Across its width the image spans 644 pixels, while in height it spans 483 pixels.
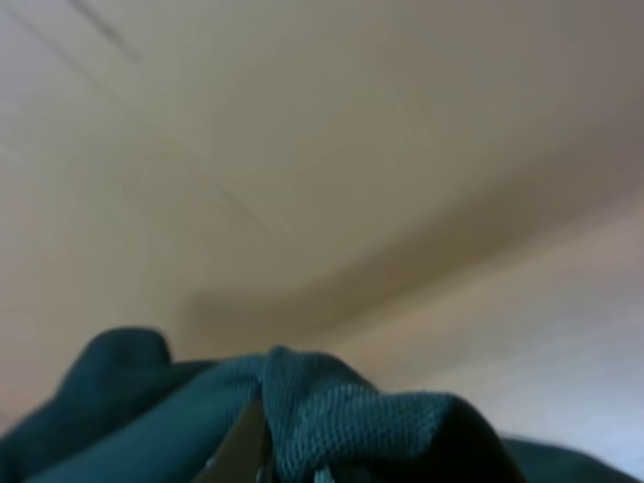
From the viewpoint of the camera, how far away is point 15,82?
15.57 inches

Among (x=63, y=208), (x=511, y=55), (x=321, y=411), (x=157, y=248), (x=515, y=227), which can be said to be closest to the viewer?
(x=321, y=411)

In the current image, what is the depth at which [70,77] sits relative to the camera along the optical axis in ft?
1.306

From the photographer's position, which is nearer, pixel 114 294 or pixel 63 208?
pixel 63 208

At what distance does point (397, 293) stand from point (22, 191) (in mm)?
543

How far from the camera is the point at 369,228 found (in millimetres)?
597

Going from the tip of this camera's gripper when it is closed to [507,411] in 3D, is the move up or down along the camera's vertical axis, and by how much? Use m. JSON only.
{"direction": "down", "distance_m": 0.167}

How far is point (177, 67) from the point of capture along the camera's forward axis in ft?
1.335

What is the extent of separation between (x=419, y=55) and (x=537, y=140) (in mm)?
189

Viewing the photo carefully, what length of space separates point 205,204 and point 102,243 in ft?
0.520

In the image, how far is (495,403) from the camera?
542 millimetres

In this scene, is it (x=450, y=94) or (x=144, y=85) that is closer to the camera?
(x=144, y=85)

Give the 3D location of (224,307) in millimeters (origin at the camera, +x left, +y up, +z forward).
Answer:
(158, -107, 695)

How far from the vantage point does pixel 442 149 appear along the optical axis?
1.685 feet

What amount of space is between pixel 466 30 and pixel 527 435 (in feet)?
1.436

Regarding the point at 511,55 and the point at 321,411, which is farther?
the point at 511,55

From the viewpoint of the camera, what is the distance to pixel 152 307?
676 millimetres

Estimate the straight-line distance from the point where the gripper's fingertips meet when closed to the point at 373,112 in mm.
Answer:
416

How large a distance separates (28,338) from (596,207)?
90.3 centimetres

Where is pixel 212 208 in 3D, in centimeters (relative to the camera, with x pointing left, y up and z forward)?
(13.9, 4.1, 54.2)

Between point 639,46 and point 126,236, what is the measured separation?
2.004ft

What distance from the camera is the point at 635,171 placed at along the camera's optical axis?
0.567m

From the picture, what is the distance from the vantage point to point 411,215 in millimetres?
588

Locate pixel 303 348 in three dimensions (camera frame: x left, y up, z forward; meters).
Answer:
(0.033, -0.188, 0.766)

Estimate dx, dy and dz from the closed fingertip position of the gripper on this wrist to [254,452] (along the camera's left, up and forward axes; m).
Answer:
(0.003, 0.005, -0.034)

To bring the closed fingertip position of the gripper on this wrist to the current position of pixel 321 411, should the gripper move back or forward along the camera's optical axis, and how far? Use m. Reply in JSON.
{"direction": "back", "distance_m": 0.021}

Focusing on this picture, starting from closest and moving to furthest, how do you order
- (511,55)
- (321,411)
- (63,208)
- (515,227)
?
(321,411), (511,55), (63,208), (515,227)
